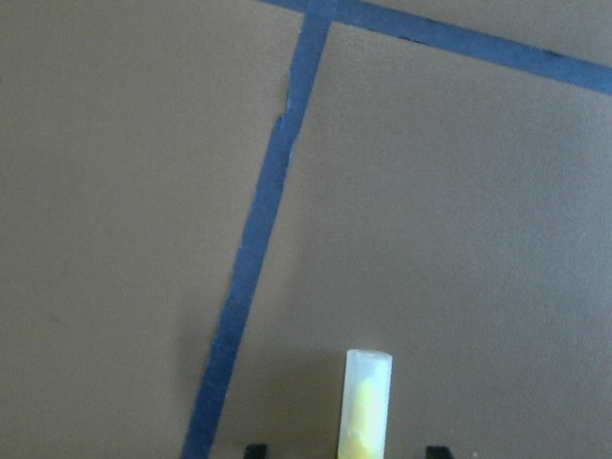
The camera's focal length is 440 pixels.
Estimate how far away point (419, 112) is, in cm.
16.6
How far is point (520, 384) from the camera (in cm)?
16.0
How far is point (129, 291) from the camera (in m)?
0.16
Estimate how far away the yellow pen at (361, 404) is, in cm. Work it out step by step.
Real span ~ 1.7 cm
Endpoints: (341, 403), (389, 407)
Span in pixels = sqrt((389 - 341)**2 + (407 - 403)**2) = 48 px
Depth = focal length * real span / span in pixels = 440 * 1.7 / 48 = 15.6 cm
